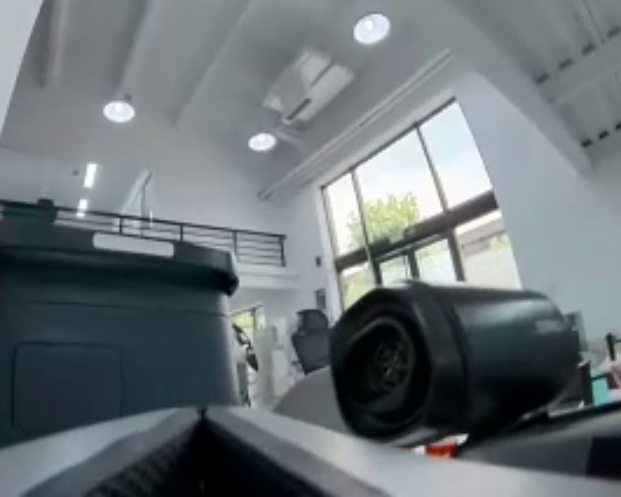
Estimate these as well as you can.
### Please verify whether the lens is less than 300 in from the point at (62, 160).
yep

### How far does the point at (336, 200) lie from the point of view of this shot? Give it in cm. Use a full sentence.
Relative to the camera, the point at (336, 200) sits at a depth of 683.0 cm.

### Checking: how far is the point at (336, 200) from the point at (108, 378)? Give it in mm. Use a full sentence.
The point at (336, 200) and the point at (108, 378) are 6544 mm apart.

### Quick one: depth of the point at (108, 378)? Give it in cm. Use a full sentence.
In this image, the depth of the point at (108, 378) is roughly 42.5 cm.

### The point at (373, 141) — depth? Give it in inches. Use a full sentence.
The range from the camera to the point at (373, 141) is 243.2 in.

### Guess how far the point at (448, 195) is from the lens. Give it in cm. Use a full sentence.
The depth of the point at (448, 195) is 542.4 cm.

